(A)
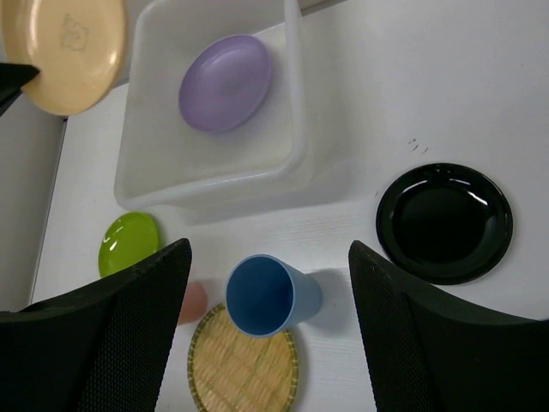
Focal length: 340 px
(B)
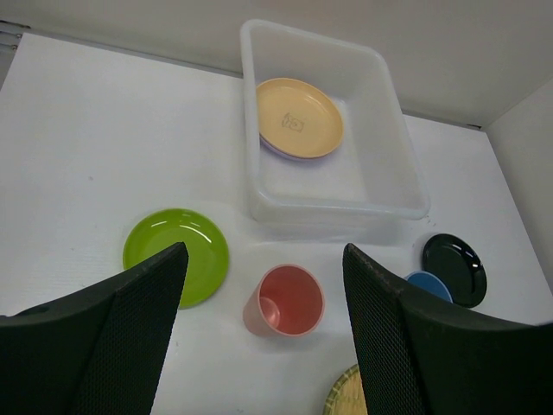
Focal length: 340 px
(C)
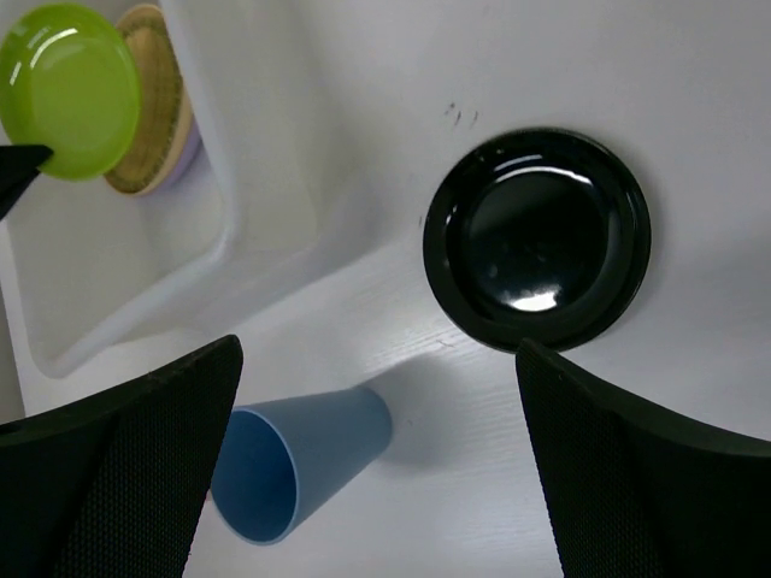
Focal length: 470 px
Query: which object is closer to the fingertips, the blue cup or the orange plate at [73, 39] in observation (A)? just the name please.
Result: blue cup
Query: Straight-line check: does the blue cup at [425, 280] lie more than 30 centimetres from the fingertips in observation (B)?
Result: yes
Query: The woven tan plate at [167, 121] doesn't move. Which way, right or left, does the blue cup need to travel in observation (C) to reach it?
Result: left
